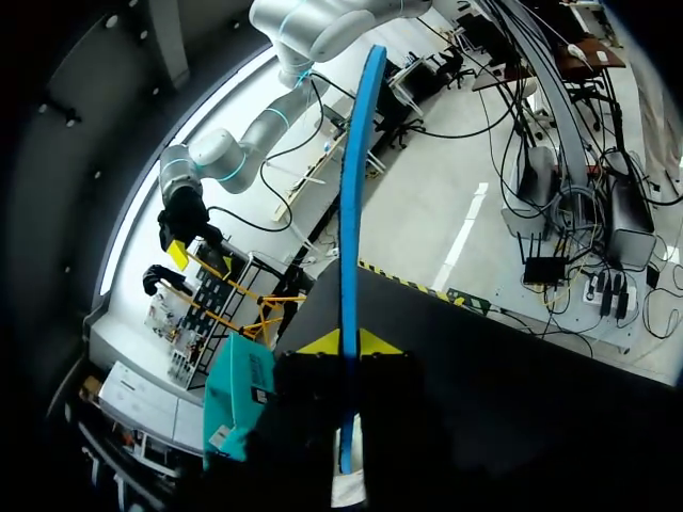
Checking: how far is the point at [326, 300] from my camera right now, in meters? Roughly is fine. Roughly 0.63 m.
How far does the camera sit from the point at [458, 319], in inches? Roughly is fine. 12 in or so.
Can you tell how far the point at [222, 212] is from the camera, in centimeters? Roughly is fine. The camera is 263 cm from the point at [222, 212].
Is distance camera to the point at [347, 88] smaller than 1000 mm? no
